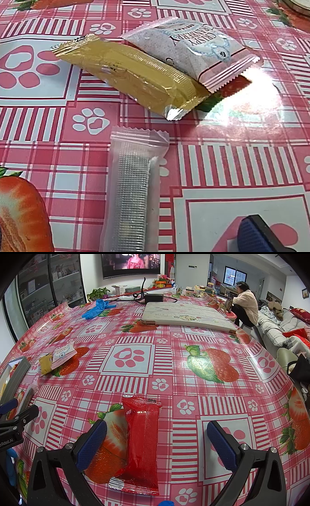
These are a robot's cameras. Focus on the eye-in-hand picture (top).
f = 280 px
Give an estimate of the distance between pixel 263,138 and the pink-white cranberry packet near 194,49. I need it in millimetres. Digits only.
65
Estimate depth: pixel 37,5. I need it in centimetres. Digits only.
22.3
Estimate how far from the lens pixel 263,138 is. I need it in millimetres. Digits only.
150
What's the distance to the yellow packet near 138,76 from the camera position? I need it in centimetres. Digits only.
14.7
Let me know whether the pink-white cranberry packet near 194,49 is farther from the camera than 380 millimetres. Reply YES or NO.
NO.
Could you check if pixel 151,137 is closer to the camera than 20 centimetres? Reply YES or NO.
YES.
